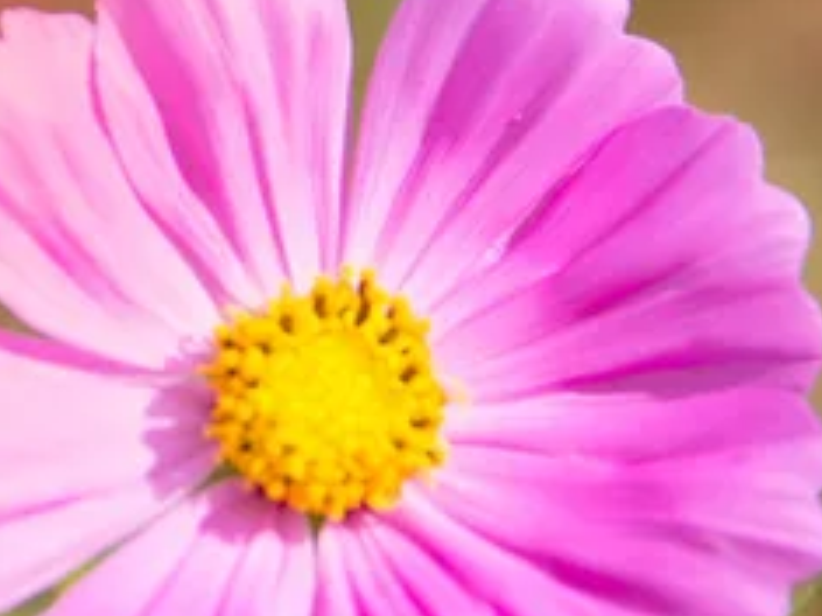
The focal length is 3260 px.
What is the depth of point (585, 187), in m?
0.21
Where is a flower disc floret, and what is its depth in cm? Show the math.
Position in the image: (327, 397)
Opposite edges: (215, 358), (445, 449)
Span in pixels = √((445 − 215)² + (449 − 358)²) = 247 px
Actual span ≈ 1.7 cm
Distance from the camera = focal length × actual span ÷ span in pixels = 3260 × 1.7 ÷ 247 = 22.4 cm
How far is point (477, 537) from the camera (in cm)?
21.5
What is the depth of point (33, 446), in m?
0.22
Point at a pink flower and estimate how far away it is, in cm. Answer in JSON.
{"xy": [344, 379], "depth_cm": 21.9}
